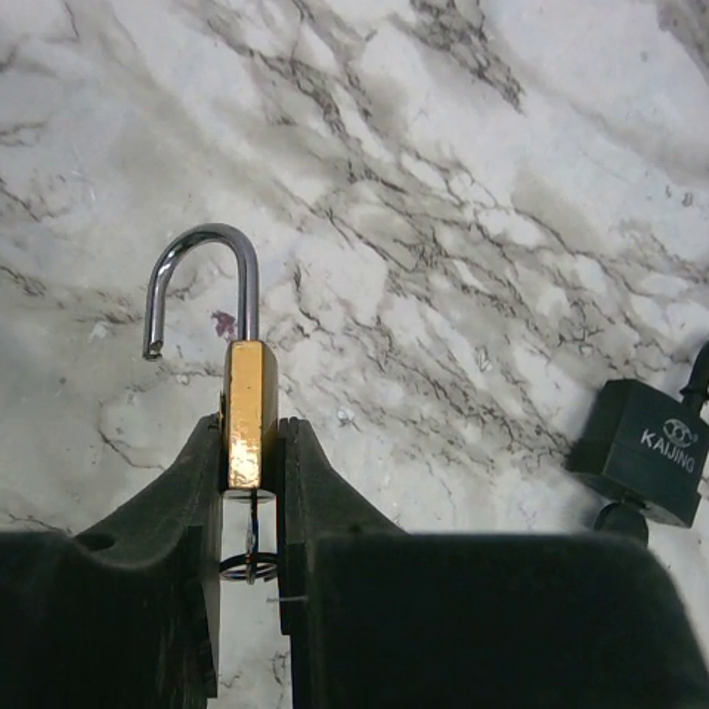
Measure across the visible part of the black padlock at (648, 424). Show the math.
Real size ≈ 5.3 cm
Endpoints: (597, 398), (707, 455)
Size in pixels = √((707 − 597)² + (455 − 398)²) = 124 px
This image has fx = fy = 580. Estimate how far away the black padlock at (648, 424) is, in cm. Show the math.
Distance = focal length × real size ÷ size in pixels = 580 × 5.3 ÷ 124 = 24.8 cm
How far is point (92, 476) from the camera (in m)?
0.210
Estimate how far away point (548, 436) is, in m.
0.262
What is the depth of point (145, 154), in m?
0.219
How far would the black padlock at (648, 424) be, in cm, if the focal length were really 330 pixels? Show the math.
Distance = focal length × real size ÷ size in pixels = 330 × 5.3 ÷ 124 = 14.1 cm
